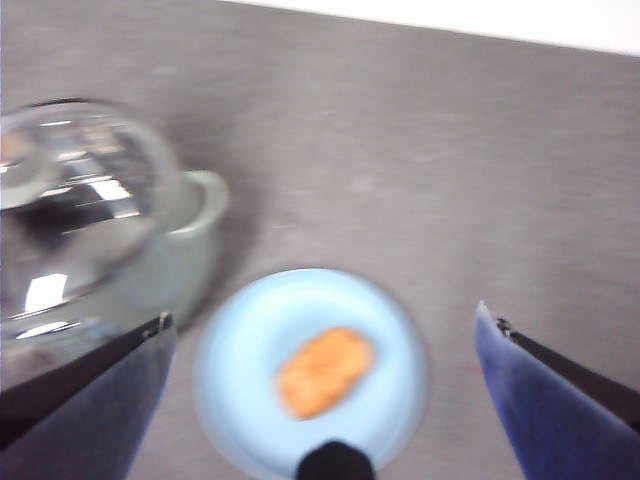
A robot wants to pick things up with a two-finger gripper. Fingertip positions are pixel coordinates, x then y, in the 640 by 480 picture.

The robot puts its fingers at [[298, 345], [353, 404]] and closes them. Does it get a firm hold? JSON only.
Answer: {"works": true}

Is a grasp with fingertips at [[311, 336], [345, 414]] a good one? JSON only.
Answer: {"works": true}

